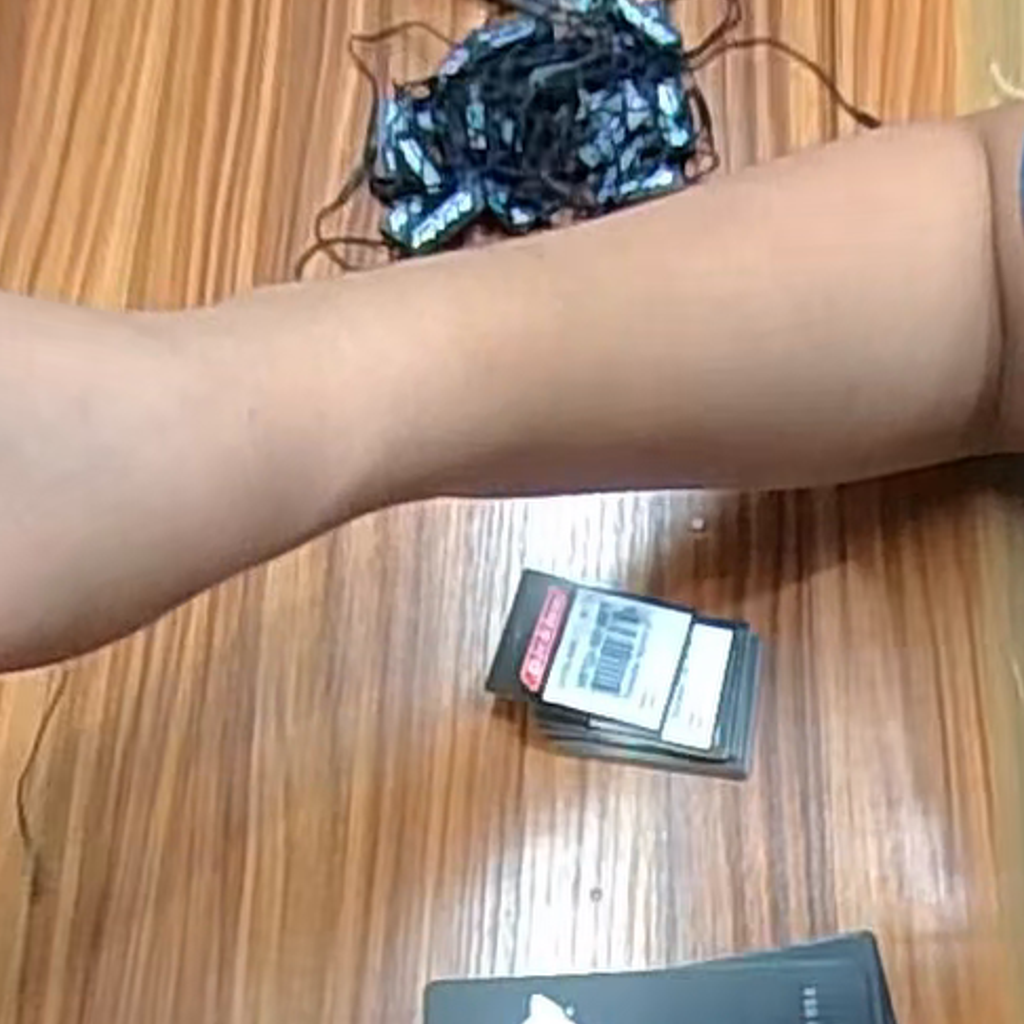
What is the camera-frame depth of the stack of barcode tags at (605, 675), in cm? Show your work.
Opposite edges: (497, 644), (755, 710)
Physical size across the line of sight ≈ 7.3 cm
Size in the image = sqrt((755 - 497)^2 + (710 - 644)^2) = 266 px
Focal length ≈ 1380 px
Depth = focal length * physical size / size in the image = 1380 * 7.3 / 266 = 37.9 cm
